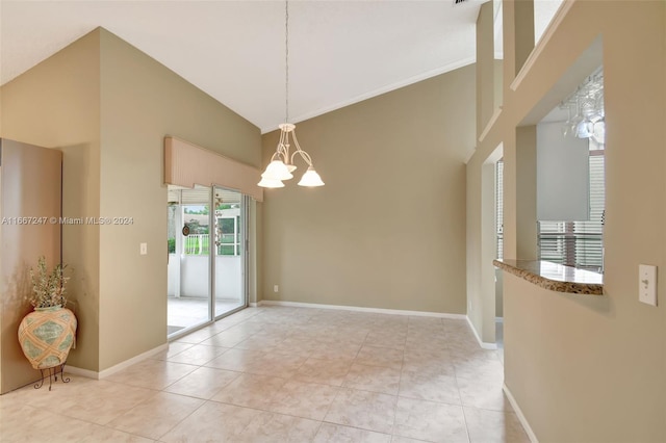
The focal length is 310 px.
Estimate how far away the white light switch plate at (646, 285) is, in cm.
102.4
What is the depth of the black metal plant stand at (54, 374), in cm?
298.5
